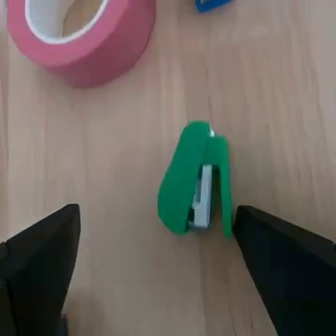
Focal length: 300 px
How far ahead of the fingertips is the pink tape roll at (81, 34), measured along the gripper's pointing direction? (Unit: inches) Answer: 0.7in
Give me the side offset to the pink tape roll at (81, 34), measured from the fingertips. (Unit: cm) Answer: 2.9cm to the left
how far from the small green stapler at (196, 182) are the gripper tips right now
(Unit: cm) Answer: 2.1cm
